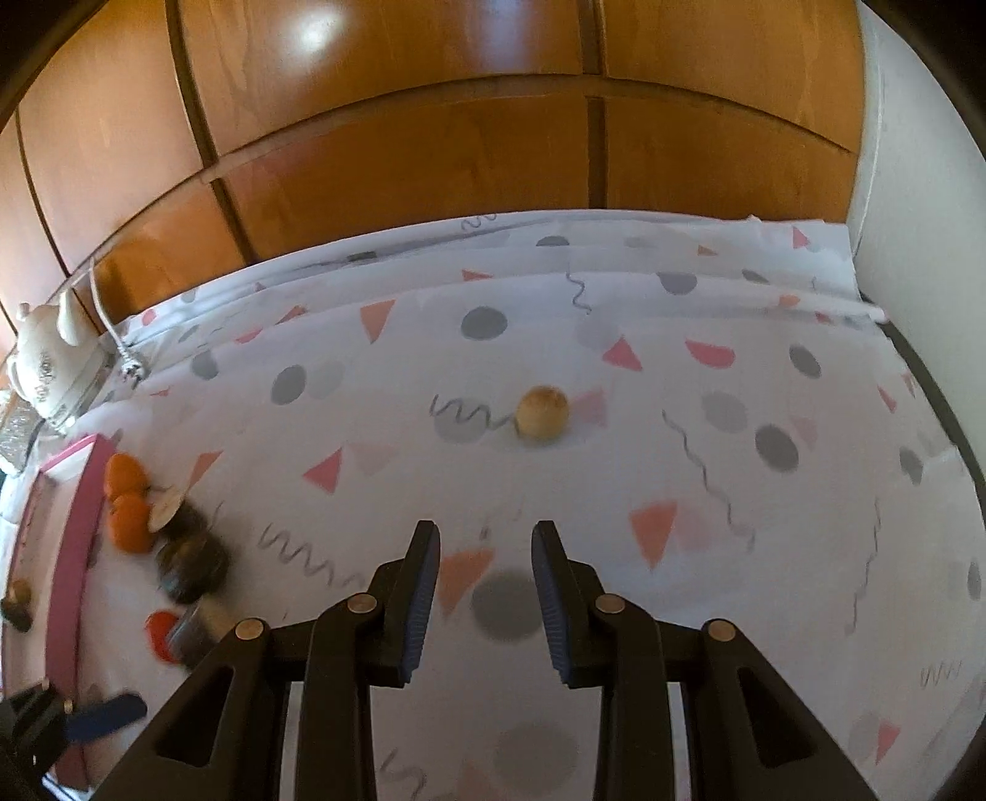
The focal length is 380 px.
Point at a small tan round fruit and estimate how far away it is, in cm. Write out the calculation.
Pixel: (543, 413)
Opposite edges: (519, 403), (567, 427)
Size in pixels = √((567 - 519)² + (427 - 403)²) = 54 px
Physical size ≈ 2.6 cm
Depth = focal length × physical size / size in pixels = 380 × 2.6 / 54 = 18.3 cm
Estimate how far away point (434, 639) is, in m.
0.133
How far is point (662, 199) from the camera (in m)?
0.307
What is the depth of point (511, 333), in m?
0.236
